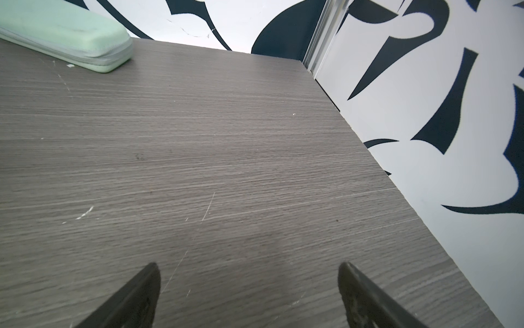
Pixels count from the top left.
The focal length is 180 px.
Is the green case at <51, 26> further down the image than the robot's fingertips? no
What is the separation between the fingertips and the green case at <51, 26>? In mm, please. 324
